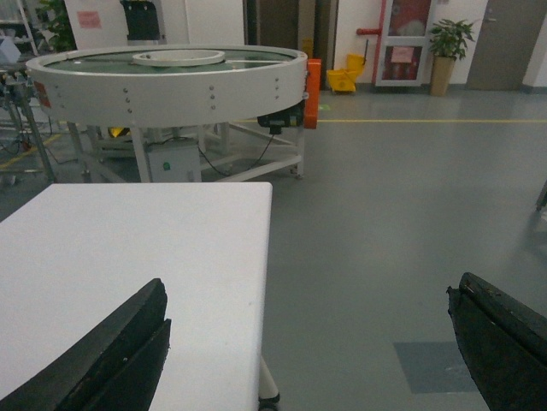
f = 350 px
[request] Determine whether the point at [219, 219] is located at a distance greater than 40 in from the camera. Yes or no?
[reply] no
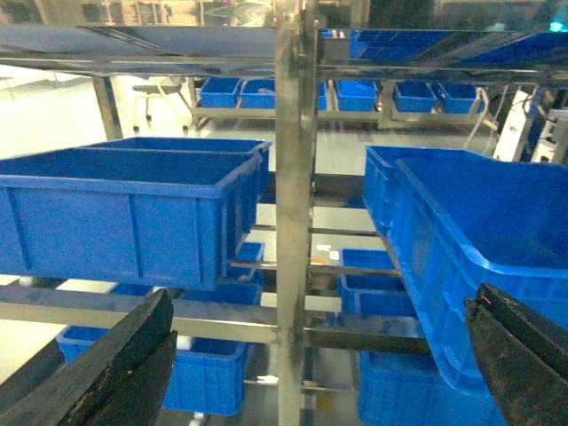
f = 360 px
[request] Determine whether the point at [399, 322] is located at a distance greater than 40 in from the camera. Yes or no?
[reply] no
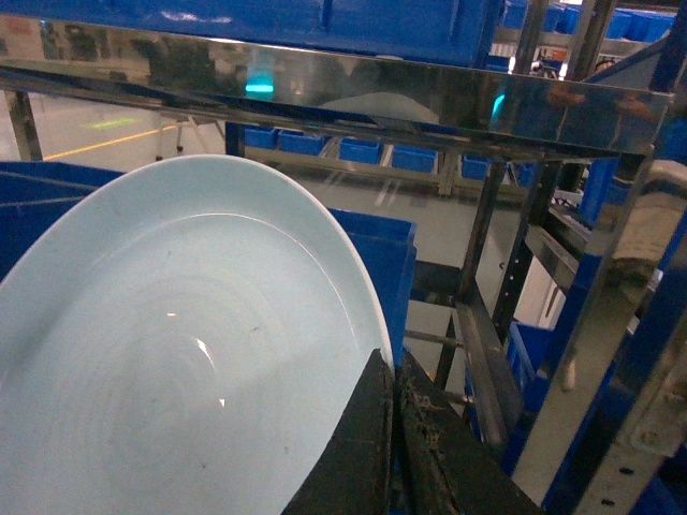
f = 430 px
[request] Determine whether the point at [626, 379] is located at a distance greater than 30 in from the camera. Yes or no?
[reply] no
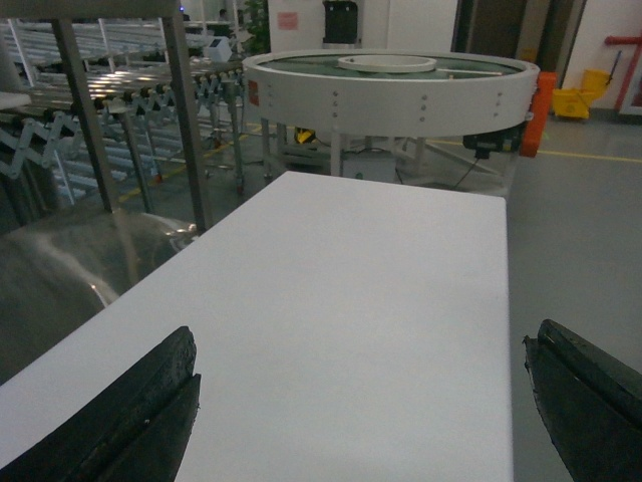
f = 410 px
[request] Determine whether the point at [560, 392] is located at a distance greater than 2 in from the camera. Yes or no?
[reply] yes
